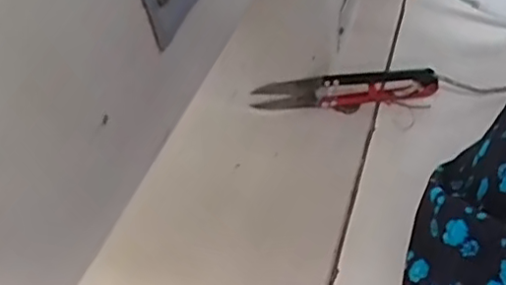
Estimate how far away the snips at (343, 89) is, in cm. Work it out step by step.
Edges: (251, 104), (437, 91)
True size: about 10.7 cm
Apparent size = sqrt((437 - 251)^2 + (104 - 91)^2) = 186 px
Focal length: about 650 px
Distance from the camera = focal length * true size / apparent size = 650 * 10.7 / 186 = 37.4 cm
